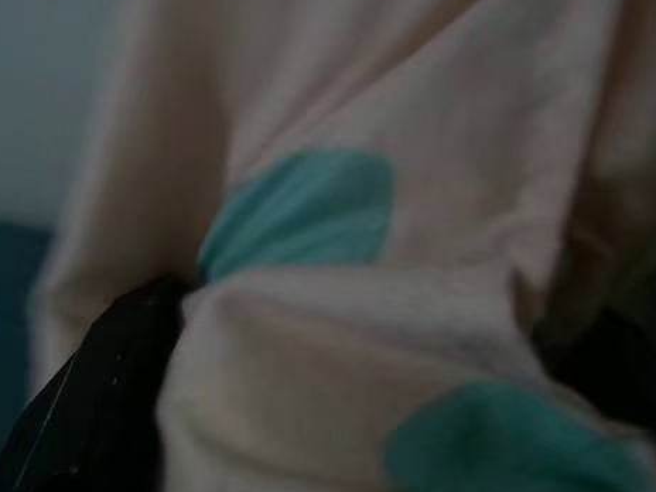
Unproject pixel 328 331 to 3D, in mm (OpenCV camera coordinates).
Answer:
(0, 10, 65)

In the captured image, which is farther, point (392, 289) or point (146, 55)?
point (146, 55)

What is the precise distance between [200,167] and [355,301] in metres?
0.039

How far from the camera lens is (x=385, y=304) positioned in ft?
0.210

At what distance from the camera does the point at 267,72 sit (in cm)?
8.5

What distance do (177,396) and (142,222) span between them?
3.2 cm

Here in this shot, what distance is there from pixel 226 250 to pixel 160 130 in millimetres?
23

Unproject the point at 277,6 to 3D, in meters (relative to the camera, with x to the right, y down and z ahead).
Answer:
(-0.008, -0.036, 0.084)

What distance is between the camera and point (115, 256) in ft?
0.298

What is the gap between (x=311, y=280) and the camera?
0.069 metres

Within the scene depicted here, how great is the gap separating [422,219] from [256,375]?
26mm

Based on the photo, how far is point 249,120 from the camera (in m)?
0.086

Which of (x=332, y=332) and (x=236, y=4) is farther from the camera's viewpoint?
(x=236, y=4)

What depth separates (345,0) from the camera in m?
0.081

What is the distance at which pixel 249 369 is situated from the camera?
0.213ft

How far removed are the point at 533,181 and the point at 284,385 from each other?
3.7 cm

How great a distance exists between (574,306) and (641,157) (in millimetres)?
20

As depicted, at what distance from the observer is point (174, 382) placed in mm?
73

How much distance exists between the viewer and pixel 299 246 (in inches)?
3.01

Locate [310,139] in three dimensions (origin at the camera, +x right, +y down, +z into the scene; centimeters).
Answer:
(-0.2, -1.5, 7.8)
